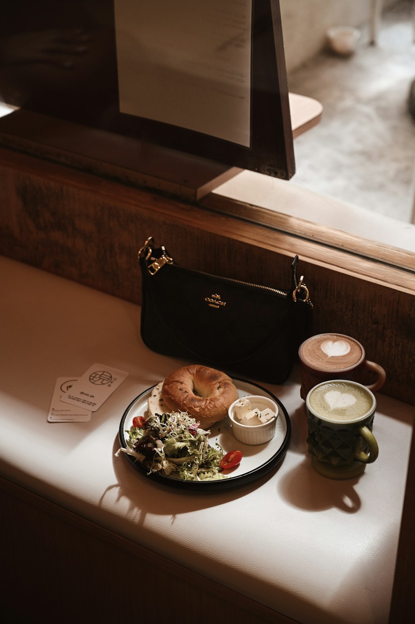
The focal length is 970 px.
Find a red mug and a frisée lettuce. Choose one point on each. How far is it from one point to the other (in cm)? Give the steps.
Red mug: pixel (334, 361), depth ~ 126.5 cm
Frisée lettuce: pixel (175, 448), depth ~ 120.4 cm
Difference across the image ~ 23.1 cm
Depth difference = 126.5 - 120.4 = 6.1 cm
Total distance = sqrt(difference across the image**2 + depth difference**2) = sqrt(23.1**2 + 6.1**2) = 23.9 cm
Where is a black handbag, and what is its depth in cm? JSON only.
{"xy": [222, 318], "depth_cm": 135.1}
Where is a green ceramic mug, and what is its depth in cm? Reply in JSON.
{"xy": [340, 428], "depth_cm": 117.1}
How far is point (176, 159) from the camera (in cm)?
151.6
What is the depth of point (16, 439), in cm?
129.4
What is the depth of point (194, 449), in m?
1.213
